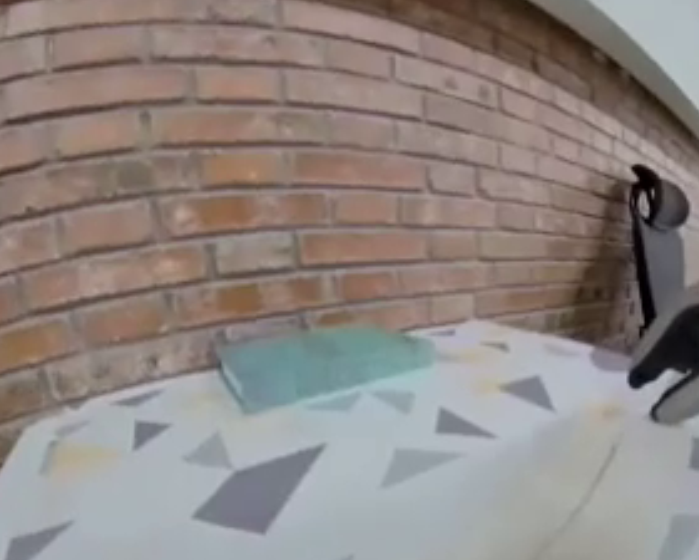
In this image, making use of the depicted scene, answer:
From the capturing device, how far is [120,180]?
0.457 metres

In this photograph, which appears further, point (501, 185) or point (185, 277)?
point (501, 185)

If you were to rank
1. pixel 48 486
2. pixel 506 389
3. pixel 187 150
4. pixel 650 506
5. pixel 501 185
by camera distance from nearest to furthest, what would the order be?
pixel 650 506 < pixel 48 486 < pixel 506 389 < pixel 187 150 < pixel 501 185

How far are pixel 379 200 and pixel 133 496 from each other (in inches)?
20.94

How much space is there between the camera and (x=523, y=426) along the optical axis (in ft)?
0.985

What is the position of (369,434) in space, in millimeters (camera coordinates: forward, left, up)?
(310, -17, -135)

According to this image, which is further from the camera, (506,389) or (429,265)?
(429,265)

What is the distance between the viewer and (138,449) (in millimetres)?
308

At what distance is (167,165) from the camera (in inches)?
19.01

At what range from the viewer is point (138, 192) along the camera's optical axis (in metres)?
0.467

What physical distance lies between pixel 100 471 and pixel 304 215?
16.66 inches

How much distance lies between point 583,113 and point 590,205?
0.235 metres

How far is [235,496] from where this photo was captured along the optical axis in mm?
230

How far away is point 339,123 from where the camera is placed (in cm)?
58.7

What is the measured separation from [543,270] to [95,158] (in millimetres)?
867

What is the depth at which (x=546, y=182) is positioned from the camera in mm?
820

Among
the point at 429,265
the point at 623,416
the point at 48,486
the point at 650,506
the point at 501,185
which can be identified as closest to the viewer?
the point at 650,506

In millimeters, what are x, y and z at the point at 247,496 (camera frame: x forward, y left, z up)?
(228, 76, -147)

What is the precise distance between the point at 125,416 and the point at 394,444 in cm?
31.9

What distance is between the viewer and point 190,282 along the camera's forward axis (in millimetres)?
501

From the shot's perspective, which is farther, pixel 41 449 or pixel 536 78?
pixel 536 78

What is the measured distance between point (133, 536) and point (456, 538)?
21.2 cm

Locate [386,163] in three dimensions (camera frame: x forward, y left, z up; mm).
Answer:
(629, -58, 191)
